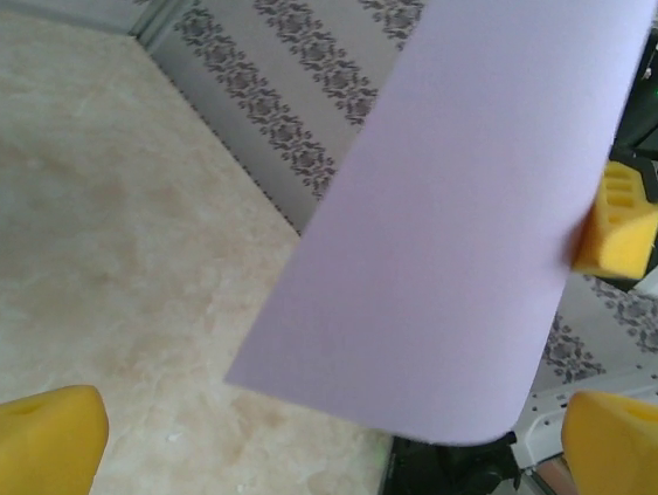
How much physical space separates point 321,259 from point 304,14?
2.312 ft

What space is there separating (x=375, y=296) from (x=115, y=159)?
0.46 meters

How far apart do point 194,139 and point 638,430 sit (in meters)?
0.70

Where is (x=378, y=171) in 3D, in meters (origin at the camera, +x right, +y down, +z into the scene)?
(0.015, -0.024, 0.143)

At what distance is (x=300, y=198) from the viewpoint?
0.83m

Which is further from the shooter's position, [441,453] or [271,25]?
[271,25]

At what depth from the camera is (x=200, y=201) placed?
1.983ft

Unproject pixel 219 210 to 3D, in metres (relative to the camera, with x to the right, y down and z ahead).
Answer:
(-0.150, -0.051, 0.628)

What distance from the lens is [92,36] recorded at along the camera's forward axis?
25.65 inches

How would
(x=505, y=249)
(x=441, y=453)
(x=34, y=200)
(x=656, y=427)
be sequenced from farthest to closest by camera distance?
(x=441, y=453) > (x=34, y=200) > (x=505, y=249) > (x=656, y=427)

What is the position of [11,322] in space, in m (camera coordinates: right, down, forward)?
(-0.226, 0.053, 0.324)

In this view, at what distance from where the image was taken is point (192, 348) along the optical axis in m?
0.44

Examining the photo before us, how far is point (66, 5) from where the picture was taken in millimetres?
643

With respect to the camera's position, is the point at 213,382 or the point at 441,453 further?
the point at 441,453

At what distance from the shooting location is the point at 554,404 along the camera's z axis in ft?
1.54

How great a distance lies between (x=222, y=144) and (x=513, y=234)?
661mm

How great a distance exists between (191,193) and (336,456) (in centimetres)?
36.7

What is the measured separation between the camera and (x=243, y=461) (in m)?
0.40

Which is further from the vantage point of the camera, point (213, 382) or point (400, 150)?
point (213, 382)

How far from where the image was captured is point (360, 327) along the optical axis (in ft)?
0.55

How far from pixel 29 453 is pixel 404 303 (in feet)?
0.39

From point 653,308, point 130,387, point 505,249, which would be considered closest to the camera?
point 505,249

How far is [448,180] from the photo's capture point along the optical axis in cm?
14.7
